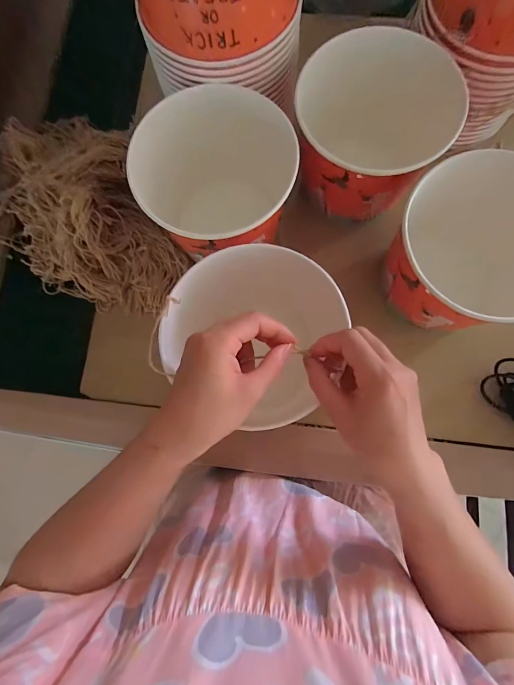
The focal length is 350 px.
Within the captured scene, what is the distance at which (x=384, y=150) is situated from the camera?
454 millimetres

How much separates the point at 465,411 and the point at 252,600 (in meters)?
0.33

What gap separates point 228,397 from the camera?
0.780ft

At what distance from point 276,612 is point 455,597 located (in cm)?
15.0

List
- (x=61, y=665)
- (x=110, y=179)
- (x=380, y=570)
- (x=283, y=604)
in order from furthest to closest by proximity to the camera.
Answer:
(x=110, y=179) > (x=380, y=570) > (x=283, y=604) > (x=61, y=665)

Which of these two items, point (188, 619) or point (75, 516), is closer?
point (188, 619)

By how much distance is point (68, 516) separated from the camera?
0.28 m

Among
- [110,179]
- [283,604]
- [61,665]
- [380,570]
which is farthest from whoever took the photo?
[110,179]

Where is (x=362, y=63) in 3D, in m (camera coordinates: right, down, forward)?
(0.116, -0.307, 0.383)

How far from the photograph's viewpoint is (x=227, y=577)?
27.3 cm

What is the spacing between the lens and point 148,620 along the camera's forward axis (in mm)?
238

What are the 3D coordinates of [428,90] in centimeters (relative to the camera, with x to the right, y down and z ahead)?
(18.4, -27.1, 37.5)

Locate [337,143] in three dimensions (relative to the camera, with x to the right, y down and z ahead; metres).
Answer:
(0.110, -0.271, 0.474)

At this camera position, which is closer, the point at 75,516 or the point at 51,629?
the point at 51,629

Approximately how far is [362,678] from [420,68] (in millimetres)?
527

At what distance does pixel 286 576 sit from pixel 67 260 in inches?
15.66

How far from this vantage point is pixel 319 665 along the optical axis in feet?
0.72

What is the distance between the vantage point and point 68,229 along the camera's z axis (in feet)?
1.24

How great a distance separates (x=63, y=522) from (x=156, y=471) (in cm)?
11.1

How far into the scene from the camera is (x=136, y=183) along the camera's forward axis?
0.33 m

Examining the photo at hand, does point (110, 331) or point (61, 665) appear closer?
point (61, 665)

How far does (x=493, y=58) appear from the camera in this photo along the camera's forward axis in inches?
14.10
